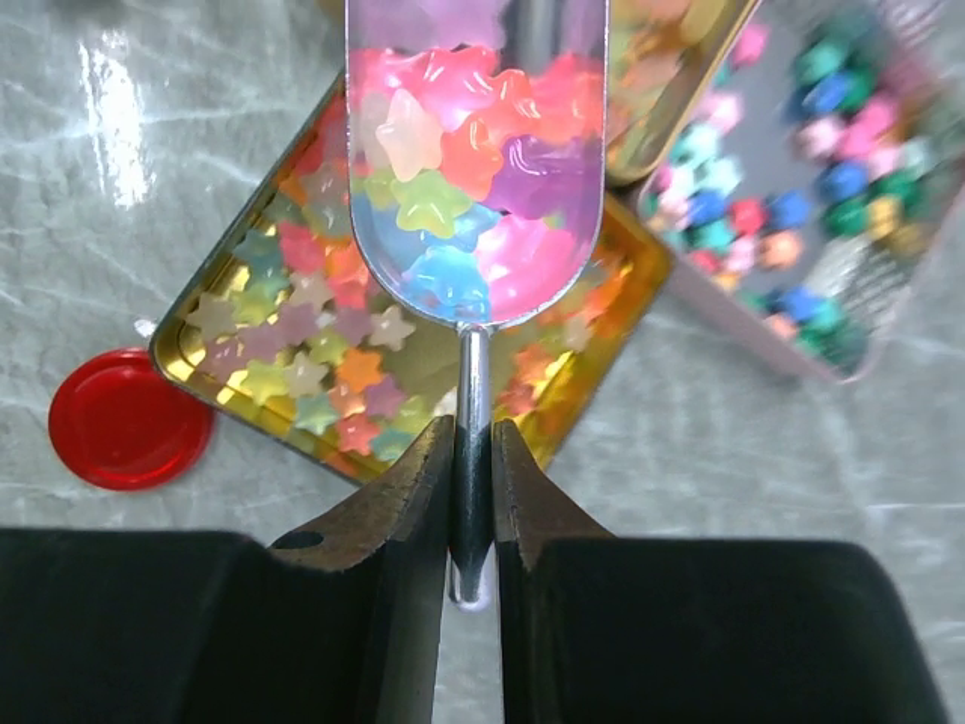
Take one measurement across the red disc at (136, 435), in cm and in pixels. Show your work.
Physical size ≈ 6.2 cm
Endpoints: (69, 375), (178, 473)
Apparent size = √((178 - 69)² + (473 - 375)²) = 147 px
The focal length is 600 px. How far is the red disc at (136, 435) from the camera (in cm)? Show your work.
Depth = focal length · physical size / apparent size = 600 · 6.2 / 147 = 25.3 cm
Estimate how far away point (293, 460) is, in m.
0.294
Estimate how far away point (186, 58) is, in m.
0.261
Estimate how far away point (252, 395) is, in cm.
27.3
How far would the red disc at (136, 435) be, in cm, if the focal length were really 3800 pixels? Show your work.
Depth = focal length · physical size / apparent size = 3800 · 6.2 / 147 = 160.3 cm
